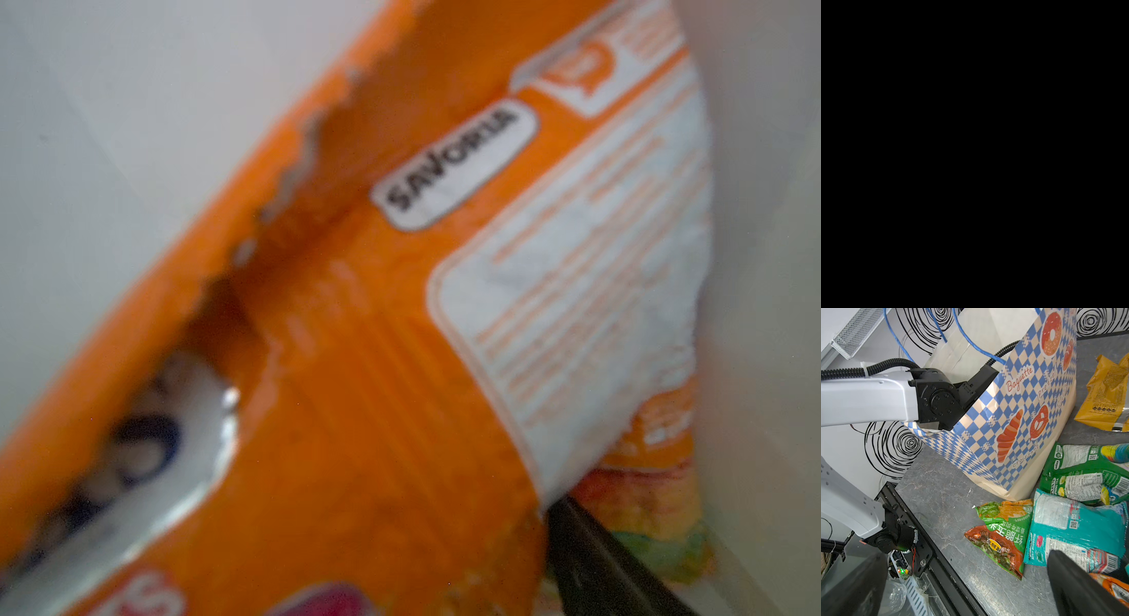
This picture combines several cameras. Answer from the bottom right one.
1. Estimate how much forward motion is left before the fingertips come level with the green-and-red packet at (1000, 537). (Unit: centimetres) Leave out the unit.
16.7
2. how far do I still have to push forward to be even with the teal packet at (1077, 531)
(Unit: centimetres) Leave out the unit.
12.5
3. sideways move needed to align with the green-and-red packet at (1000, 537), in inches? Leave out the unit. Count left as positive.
-2.6
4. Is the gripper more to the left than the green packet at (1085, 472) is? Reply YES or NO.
YES
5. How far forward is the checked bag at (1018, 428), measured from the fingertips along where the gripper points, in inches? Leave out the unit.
7.6
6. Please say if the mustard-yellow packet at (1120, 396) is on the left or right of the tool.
right
